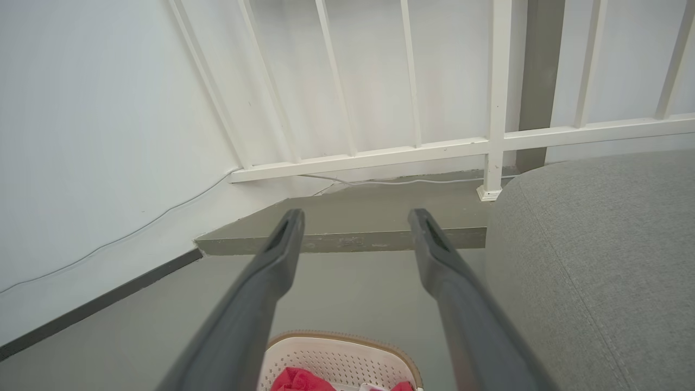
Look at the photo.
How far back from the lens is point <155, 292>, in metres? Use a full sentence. The distance from the camera to point <155, 292> is 0.856 m.
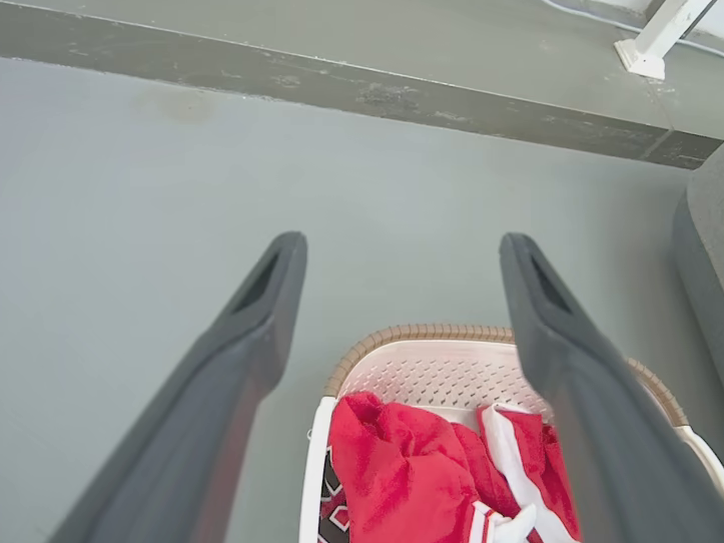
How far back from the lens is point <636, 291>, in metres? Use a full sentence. The distance from the camera to point <636, 291> is 0.602 m.
